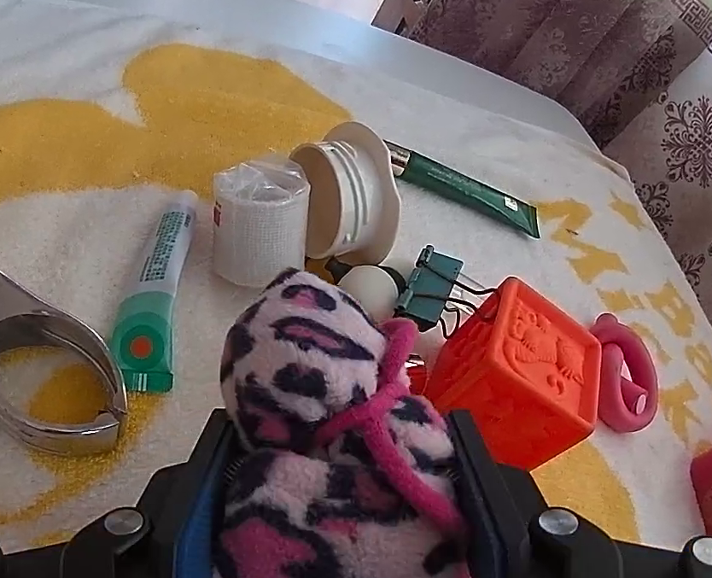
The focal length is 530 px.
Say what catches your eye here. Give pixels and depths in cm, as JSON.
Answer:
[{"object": "leopard-print plush pouch", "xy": [335, 479], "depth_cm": 9.1}]

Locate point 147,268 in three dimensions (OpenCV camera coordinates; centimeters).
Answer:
(-7.8, -0.8, 18.6)

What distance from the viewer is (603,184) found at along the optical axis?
1.553 ft

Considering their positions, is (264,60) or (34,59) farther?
(264,60)

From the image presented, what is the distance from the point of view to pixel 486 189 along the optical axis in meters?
0.32

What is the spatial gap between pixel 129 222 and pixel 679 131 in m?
0.64

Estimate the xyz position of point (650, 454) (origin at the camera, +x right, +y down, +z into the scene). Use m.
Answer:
(0.169, 0.095, 0.257)

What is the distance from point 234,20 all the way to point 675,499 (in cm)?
45.9

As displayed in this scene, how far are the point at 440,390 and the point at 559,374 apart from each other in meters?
0.05

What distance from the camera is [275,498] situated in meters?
0.09

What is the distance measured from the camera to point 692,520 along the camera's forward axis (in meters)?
0.24

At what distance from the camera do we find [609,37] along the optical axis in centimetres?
54.7

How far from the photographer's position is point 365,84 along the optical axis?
0.38 metres

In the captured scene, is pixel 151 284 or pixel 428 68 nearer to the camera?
pixel 151 284

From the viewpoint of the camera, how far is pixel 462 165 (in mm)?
358

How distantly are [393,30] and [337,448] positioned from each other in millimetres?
1483

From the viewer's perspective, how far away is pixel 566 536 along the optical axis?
0.07 m

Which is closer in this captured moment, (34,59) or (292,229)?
(292,229)
